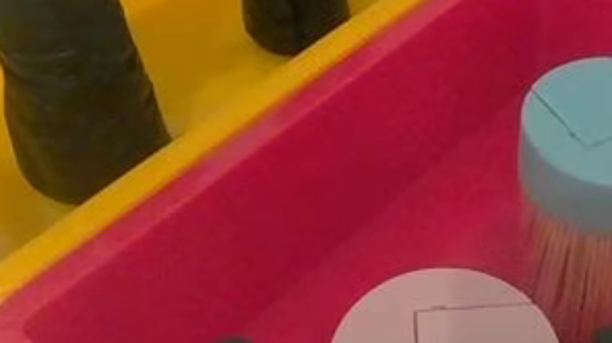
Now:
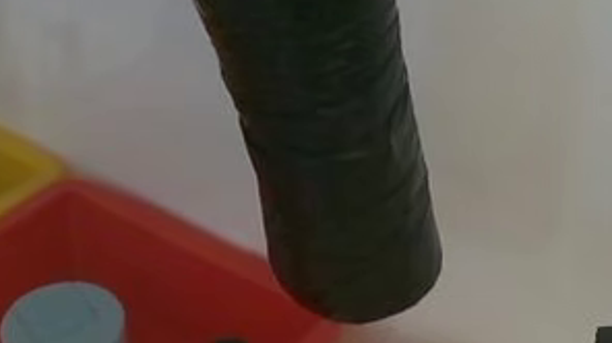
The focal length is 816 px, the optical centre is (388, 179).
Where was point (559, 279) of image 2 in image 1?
out of view
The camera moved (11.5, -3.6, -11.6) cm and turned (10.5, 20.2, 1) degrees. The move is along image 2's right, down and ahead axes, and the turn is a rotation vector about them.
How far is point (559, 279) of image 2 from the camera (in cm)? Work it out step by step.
Same point in image 1: out of view, so can't triangulate
Depth ≈ 33.0 cm
